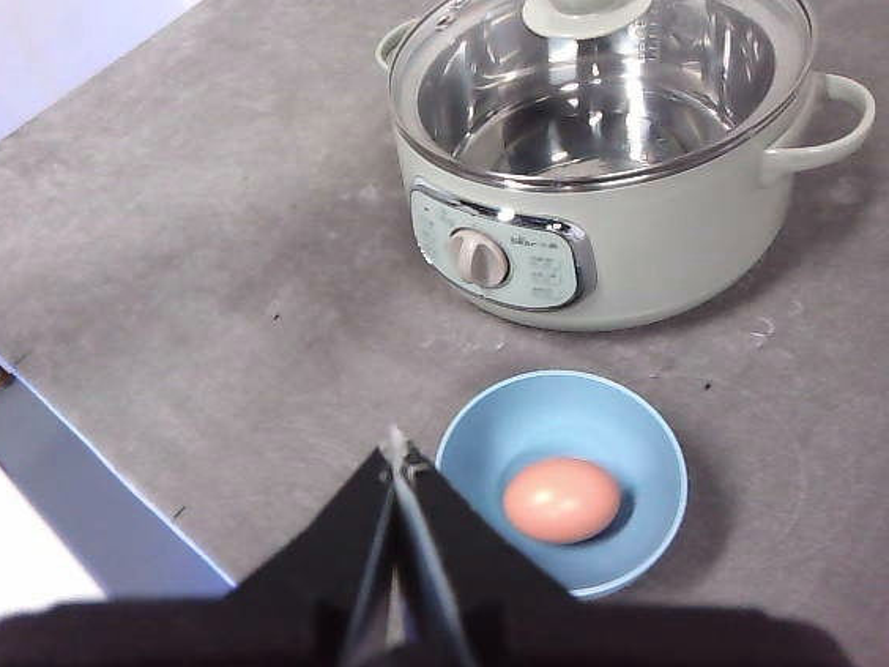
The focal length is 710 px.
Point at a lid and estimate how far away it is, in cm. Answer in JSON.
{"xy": [508, 106], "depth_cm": 50.6}
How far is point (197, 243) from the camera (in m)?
0.611
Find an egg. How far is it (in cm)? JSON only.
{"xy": [561, 500], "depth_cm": 36.0}
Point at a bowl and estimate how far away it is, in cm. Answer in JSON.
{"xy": [530, 418], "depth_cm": 40.0}
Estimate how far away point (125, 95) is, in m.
0.805
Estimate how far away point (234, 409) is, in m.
0.490
